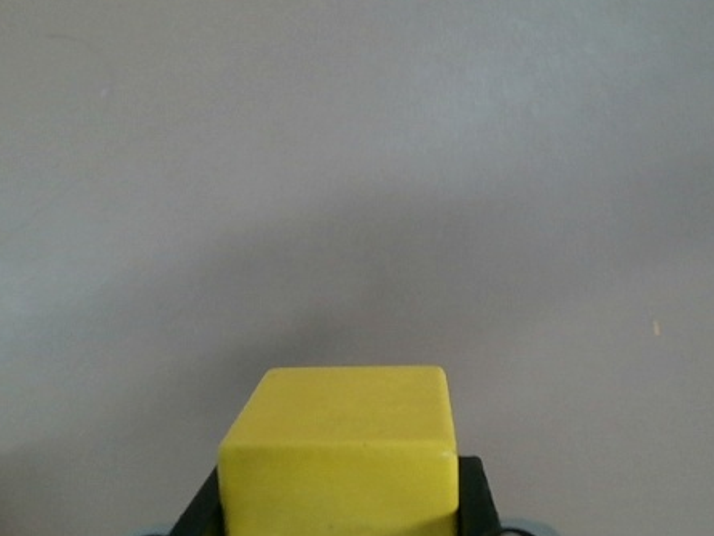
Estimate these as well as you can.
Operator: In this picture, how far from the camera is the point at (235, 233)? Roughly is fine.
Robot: about 402 mm
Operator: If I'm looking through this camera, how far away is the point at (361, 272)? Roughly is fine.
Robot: about 395 mm
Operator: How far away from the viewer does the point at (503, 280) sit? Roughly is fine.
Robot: about 385 mm
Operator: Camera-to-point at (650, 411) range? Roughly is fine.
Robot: about 388 mm
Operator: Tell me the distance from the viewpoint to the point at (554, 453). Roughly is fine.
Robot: about 400 mm
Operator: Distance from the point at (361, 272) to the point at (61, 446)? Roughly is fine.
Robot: about 247 mm
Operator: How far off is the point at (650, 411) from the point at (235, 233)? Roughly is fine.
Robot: about 289 mm
